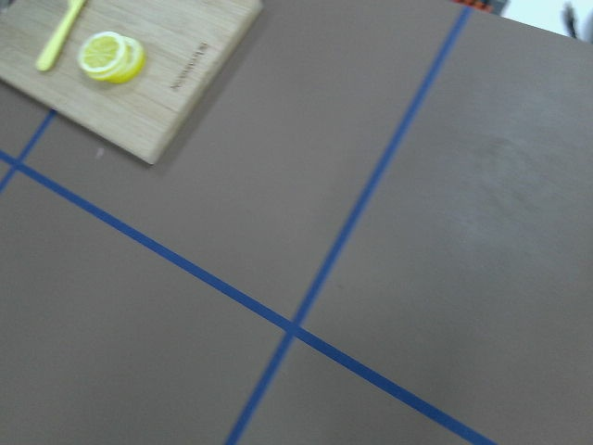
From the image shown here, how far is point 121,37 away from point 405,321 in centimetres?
44.9

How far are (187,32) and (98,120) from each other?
149 mm

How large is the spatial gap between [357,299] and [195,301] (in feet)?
0.53

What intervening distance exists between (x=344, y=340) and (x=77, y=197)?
0.34 metres

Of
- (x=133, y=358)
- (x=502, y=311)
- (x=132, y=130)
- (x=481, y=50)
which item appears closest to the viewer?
(x=502, y=311)

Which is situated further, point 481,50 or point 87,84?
point 87,84

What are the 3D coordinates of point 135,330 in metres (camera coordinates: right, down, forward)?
(-0.163, 0.110, 0.432)

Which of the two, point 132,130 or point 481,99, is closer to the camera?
point 481,99

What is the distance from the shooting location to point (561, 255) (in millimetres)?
385

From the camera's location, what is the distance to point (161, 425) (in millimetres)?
401

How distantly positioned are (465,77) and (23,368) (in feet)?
1.81

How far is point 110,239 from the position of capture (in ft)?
1.54

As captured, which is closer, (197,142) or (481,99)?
(481,99)

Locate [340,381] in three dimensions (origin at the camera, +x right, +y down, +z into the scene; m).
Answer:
(0.039, 0.144, 0.386)

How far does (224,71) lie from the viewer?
0.51 m

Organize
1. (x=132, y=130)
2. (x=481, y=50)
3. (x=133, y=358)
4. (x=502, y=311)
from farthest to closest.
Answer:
(x=132, y=130) → (x=481, y=50) → (x=133, y=358) → (x=502, y=311)

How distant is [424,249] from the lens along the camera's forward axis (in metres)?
0.41

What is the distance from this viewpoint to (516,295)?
382 mm

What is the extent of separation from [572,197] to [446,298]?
0.15 metres

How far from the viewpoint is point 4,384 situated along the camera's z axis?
439mm

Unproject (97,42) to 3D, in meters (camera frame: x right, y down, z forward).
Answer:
(-0.239, -0.214, 0.512)

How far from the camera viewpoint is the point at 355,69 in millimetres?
478

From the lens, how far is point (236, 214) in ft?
1.48
